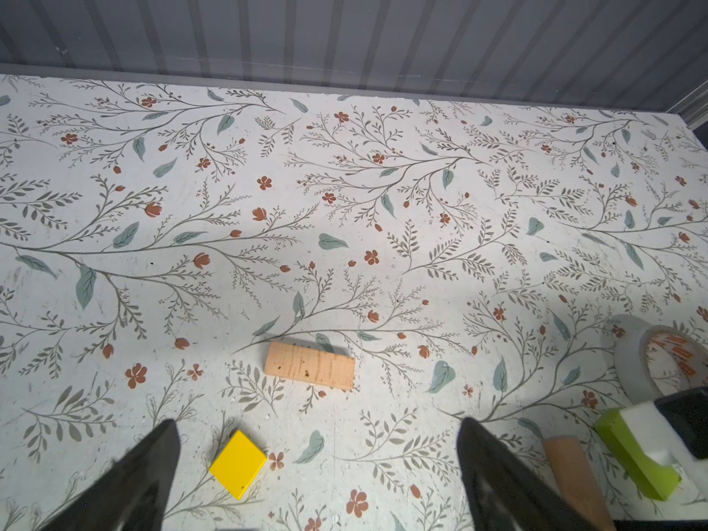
1. Is the tan bar at (309, 372) on the gripper's line, within 4.1 cm? (yes/no)
no
2. how far r the fingers from the yellow cube at (238, 463)
That's about 16 cm.
3. What distance separates the tan bar at (309, 372) from the camera?
I'd estimate 25 cm.
